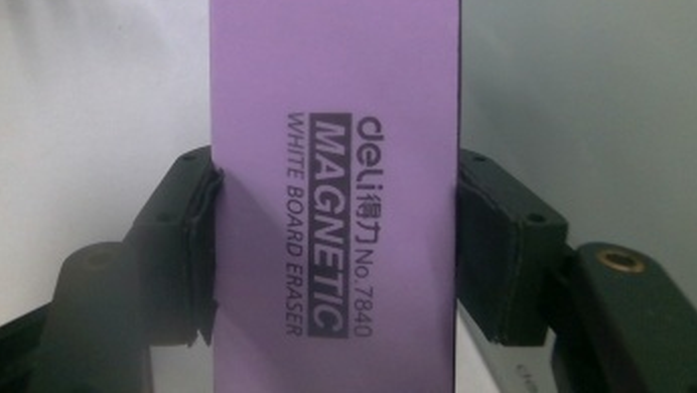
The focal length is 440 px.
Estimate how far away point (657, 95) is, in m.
0.10
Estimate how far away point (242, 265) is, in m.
0.09
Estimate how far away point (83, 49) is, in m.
0.24
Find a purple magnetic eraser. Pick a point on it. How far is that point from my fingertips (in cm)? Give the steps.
Where the fingertips would meet: pixel (324, 176), depth ≈ 11.2 cm
Purple magnetic eraser: pixel (335, 21), depth ≈ 8.6 cm
Forward = object depth − fingertip depth = 8.6 − 11.2 = -2.6 cm
Right of the fingertips ≈ 0.0 cm
Down from the fingertips ≈ -3.2 cm
Distance = √(forward² + right² + down²) = √((-2.6)² + 0.0² + (-3.2)²) = 4.1 cm
